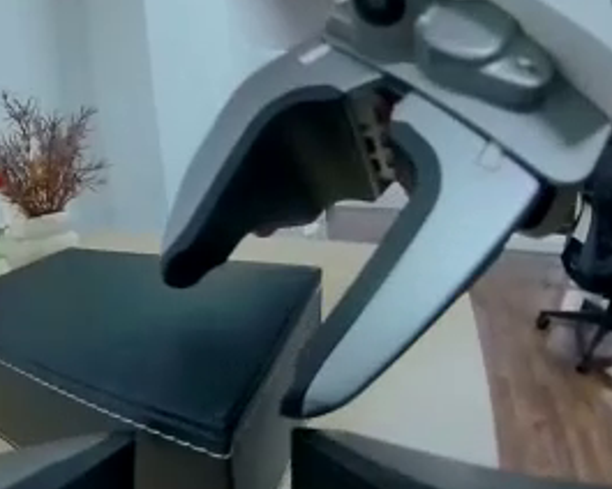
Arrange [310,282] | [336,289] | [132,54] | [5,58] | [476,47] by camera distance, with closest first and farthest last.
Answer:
[476,47], [310,282], [336,289], [5,58], [132,54]

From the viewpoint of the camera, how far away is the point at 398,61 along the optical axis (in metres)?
0.115

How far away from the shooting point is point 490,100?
100 mm

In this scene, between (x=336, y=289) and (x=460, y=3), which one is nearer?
(x=460, y=3)

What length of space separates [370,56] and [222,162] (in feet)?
0.221

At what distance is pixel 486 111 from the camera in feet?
0.330

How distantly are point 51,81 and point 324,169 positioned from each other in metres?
0.996

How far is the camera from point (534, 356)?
139.5cm

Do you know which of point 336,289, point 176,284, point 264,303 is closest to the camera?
point 176,284

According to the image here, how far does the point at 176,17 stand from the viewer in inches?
35.42

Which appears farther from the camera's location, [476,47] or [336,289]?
[336,289]

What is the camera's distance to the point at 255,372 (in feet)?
0.374

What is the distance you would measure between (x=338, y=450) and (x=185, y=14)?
3.967ft

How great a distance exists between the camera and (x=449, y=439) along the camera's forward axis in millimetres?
193

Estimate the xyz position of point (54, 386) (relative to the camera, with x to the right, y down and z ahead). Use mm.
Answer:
(-92, 53, 100)

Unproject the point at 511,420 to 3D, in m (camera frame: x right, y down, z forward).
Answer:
(0.711, 0.562, 1.053)

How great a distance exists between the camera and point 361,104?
0.423 ft

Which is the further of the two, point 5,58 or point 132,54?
point 132,54

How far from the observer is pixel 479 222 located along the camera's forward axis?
9.3 centimetres

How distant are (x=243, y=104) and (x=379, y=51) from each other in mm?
56

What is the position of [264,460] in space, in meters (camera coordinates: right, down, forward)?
(-0.013, 0.084, 0.121)

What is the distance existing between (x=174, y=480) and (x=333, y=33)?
17.6cm

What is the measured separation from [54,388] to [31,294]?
86mm
